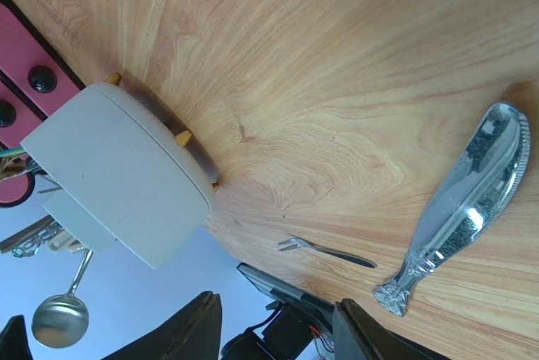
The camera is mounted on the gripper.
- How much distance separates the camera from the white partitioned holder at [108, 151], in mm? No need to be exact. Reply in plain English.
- About 324mm.
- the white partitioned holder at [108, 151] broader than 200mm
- no
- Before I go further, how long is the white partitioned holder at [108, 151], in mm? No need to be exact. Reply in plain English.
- Maybe 135mm.
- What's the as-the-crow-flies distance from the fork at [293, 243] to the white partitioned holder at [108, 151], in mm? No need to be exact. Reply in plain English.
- Roughly 158mm.
